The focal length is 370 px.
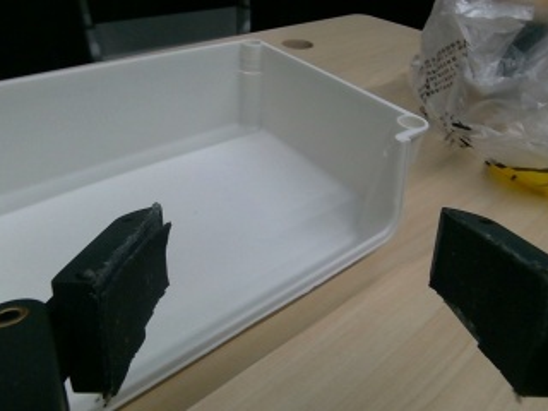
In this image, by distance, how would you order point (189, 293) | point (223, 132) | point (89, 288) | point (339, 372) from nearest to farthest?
point (89, 288), point (339, 372), point (189, 293), point (223, 132)

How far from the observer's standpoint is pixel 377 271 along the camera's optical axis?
0.240 meters

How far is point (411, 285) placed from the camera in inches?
9.20

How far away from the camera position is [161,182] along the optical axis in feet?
0.982

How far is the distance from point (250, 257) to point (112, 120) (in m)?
0.161

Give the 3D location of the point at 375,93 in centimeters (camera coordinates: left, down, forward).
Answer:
(-12.4, -13.7, 45.4)

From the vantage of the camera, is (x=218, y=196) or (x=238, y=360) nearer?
(x=238, y=360)

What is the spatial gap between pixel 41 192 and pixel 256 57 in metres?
0.209

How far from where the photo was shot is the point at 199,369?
0.609ft

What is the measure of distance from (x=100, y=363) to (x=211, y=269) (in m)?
0.169

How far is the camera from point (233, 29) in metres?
1.959

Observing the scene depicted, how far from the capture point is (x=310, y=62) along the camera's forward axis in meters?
0.527

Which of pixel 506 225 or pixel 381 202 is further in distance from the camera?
pixel 506 225

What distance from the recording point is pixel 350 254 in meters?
0.213

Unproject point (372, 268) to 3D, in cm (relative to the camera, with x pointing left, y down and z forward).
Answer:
(-6.4, 4.1, 24.3)

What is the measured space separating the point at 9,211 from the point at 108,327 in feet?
0.851

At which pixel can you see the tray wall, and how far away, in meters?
(333, 213), 0.279 meters

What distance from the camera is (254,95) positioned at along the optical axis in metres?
0.347
